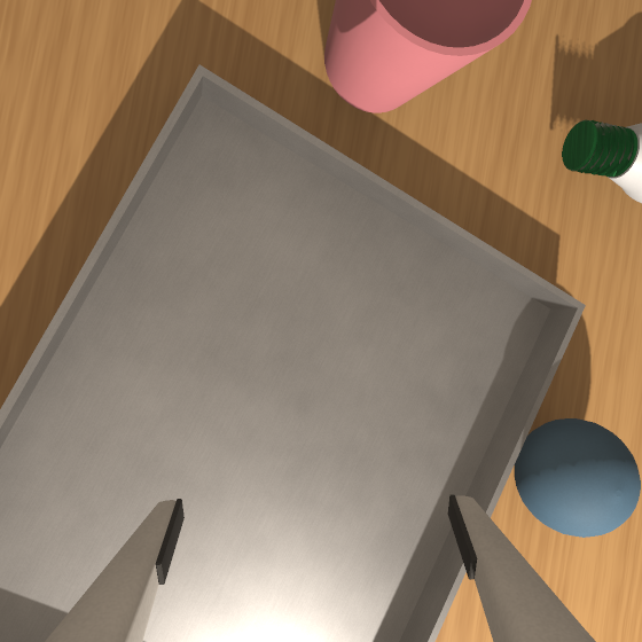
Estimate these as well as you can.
What's the spatial distance between the ball @ [577, 477] and the tray @ [271, 392]?
[A] 15 cm
[B] 28 cm
[C] 8 cm

[A]

Say the depth of the ball @ [577, 477].
[A] 96 cm
[B] 24 cm
[C] 48 cm

[B]

What's the depth of the bulb @ [607, 154] in this frame?
[A] 27 cm
[B] 42 cm

[A]

Does the gap between the lens and the tray @ [271, 392] exceed 62 cm?
[A] No
[B] Yes

[A]

distance point [218, 109] and the bulb @ [607, 154]
[A] 27 cm
[B] 19 cm
[C] 39 cm
[D] 13 cm

[B]

Camera distance of the cup @ [401, 60]?
[A] 34 cm
[B] 21 cm

[B]

By how much does the camera's distance to point [501, 226] exceed its distance to point [218, 109]? A rough figure will do.

4 cm

Point [358, 283] — depth?
[A] 56 cm
[B] 27 cm

[B]

